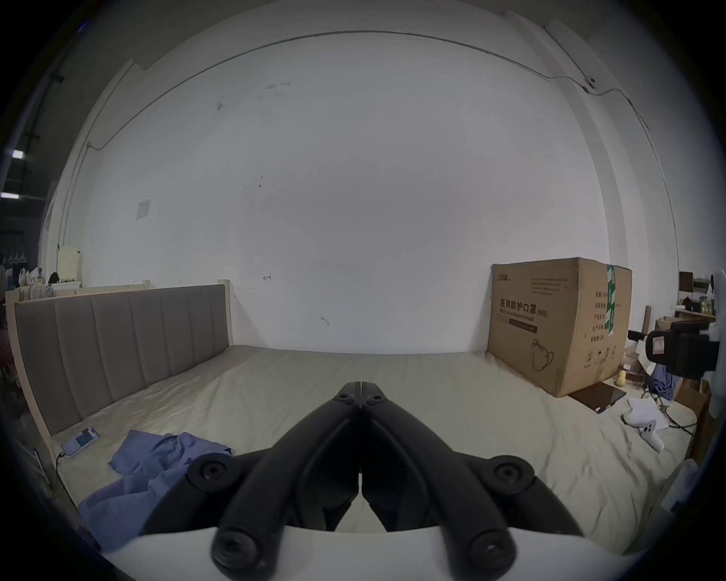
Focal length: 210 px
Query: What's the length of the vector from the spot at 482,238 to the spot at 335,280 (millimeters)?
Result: 848 millimeters.
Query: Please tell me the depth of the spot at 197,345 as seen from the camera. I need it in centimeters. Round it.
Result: 79 centimeters.
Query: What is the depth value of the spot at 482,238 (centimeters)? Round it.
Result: 106 centimeters.
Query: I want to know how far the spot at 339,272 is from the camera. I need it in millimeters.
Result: 1097 millimeters.
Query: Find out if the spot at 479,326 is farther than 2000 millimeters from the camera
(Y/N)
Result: N.
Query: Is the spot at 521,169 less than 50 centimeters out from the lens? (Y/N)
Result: N.
